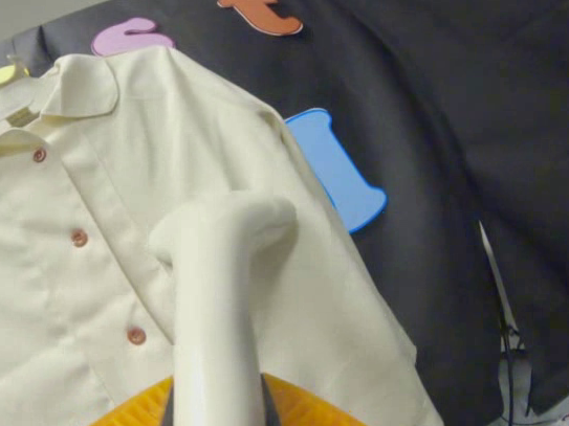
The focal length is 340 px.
**Which of these is closer to the viewer: the cream plastic garment steamer at pixel (215,314) or the cream button-front shirt at pixel (37,262)?**
the cream plastic garment steamer

**What depth does the camera see the surface at (355,355) at? (in inches) Roughly is fine. Say it as you would aloud.**
nine inches

**Looking at this photo, what's the depth of the surface at (247,140)? (in inches) Roughly is fine. Say it as you would aloud.**
twelve inches

**How far into the scene is the surface at (124,7), counting from the camera? (in inches) Roughly is fine. Say it as you would aloud.**
thirty-one inches

**From this vantage point, how far off is the surface at (410,263)? (in inches) Roughly is fine. Say it as you would aloud.**
twenty-seven inches

**Looking at this photo, what's the depth of the surface at (259,72)? (in inches) Roughly is fine. Say it as you would aloud.**
thirty-one inches

**What distance separates the surface at (300,217) from the camera? (in inches) Roughly is fine. Say it as you would aloud.**
eleven inches

